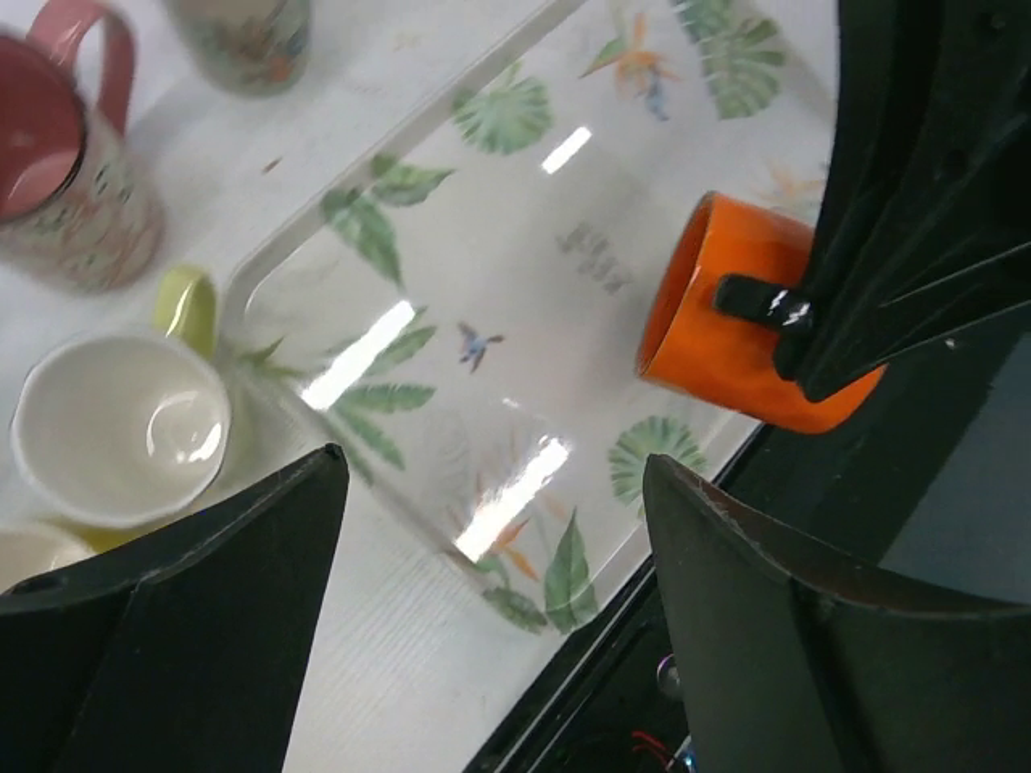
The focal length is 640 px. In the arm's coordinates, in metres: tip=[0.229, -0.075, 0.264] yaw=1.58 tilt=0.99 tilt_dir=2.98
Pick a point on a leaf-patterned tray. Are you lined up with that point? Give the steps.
Leaf-patterned tray: pixel (453, 305)
Going straight down, the gripper lands at: (411, 452)
Gap right in the picture ≈ 0.026 m
Gap up in the picture ≈ 0.096 m
Picture right, in the arm's axes = (cos(yaw), sin(yaw)) = (cos(1.58), sin(1.58)) = (-0.009, 1.000)
Picture up, in the arm's axes = (-sin(yaw), cos(yaw)) = (-1.000, -0.009)
Move = gap right · picture right + gap up · picture up = 0.026 · (-0.009, 1.000) + 0.096 · (-1.000, -0.009) = (-0.096, 0.025) m
Goal = tip + move = (0.229, -0.075) + (-0.096, 0.025) = (0.133, -0.050) m
Length of the move = √((-0.096)² + 0.025²) = 0.099 m
Lined up (within 0.02 m)? 0.099 ≥ 0.02, so no
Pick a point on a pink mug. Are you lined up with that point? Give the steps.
Pink mug: pixel (81, 213)
Going straight down, the gripper lands at: (411, 452)
Gap right in the picture ≈ -0.155 m
Gap up in the picture ≈ 0.106 m
Picture right, in the arm's axes = (cos(yaw), sin(yaw)) = (cos(1.58), sin(1.58)) = (-0.009, 1.000)
Picture up, in the arm's axes = (-sin(yaw), cos(yaw)) = (-1.000, -0.009)
Move = gap right · picture right + gap up · picture up = -0.155 · (-0.009, 1.000) + 0.106 · (-1.000, -0.009) = (-0.105, -0.156) m
Goal = tip + move = (0.229, -0.075) + (-0.105, -0.156) = (0.124, -0.231) m
Length of the move = √((-0.105)² + (-0.156)²) = 0.188 m
Lined up (within 0.02 m)? 0.188 ≥ 0.02, so no
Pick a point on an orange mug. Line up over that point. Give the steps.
Orange mug: pixel (714, 355)
Going straight down, the gripper lands at: (411, 452)
Gap right in the picture ≈ 0.099 m
Gap up in the picture ≈ 0.040 m
Picture right, in the arm's axes = (cos(yaw), sin(yaw)) = (cos(1.58), sin(1.58)) = (-0.009, 1.000)
Picture up, in the arm's axes = (-sin(yaw), cos(yaw)) = (-1.000, -0.009)
Move = gap right · picture right + gap up · picture up = 0.099 · (-0.009, 1.000) + 0.040 · (-1.000, -0.009) = (-0.041, 0.099) m
Goal = tip + move = (0.229, -0.075) + (-0.041, 0.099) = (0.188, 0.024) m
Length of the move = √((-0.041)² + 0.099²) = 0.107 m
Lined up already (within 0.02 m)? 0.107 ≥ 0.02, so no
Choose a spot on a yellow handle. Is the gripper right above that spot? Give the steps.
Yellow handle: pixel (187, 301)
Going straight down, the gripper lands at: (411, 452)
Gap right in the picture ≈ -0.110 m
Gap up in the picture ≈ 0.070 m
Picture right, in the arm's axes = (cos(yaw), sin(yaw)) = (cos(1.58), sin(1.58)) = (-0.009, 1.000)
Picture up, in the arm's axes = (-sin(yaw), cos(yaw)) = (-1.000, -0.009)
Move = gap right · picture right + gap up · picture up = -0.110 · (-0.009, 1.000) + 0.070 · (-1.000, -0.009) = (-0.069, -0.111) m
Goal = tip + move = (0.229, -0.075) + (-0.069, -0.111) = (0.160, -0.186) m
Length of the move = √((-0.069)² + (-0.111)²) = 0.131 m
Lined up (within 0.02 m)? 0.131 ≥ 0.02, so no
